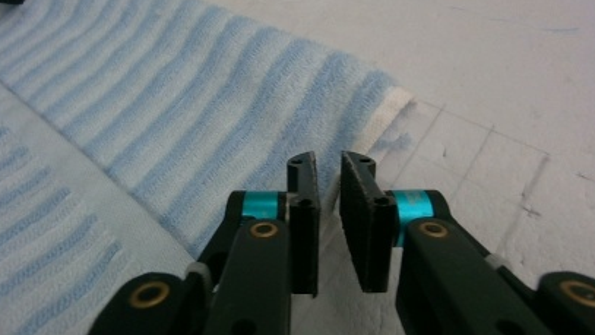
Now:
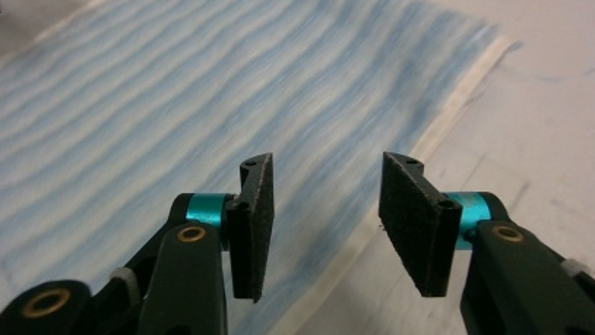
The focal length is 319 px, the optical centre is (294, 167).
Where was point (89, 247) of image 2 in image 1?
[44, 274]
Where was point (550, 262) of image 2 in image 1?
on the gripper
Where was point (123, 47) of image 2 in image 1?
[76, 39]
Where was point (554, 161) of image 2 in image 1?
[578, 127]
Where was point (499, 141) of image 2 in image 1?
[509, 108]
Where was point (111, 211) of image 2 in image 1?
[68, 229]
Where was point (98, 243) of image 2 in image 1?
[54, 268]
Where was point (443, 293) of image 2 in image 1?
on the gripper
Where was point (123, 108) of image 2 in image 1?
[78, 109]
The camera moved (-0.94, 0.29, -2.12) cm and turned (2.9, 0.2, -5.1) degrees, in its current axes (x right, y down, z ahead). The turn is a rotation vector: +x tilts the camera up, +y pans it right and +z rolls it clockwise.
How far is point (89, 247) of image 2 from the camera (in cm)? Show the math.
Same point in image 1: (44, 274)
Lens distortion: small
Without the rotation = (44, 274) rotated by (-2.9, -0.2, 5.1) degrees = (29, 269)
Parallax in x = 29 - 89 = -60 px
Pixels from centre = 29 - 294 = -265 px
Depth = (focal length * move right - pixels from centre * move ahead) / parallax = (319 * (-0.94) - (-265) * (-2.12)) / (-60) = (-299.86 - 561.8) / (-60) = -861.66 / (-60) = 14.4 cm
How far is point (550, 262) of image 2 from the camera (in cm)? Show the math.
Same point in image 1: it moves with the camera, so can't triangulate
Depth ≈ 5.8 cm
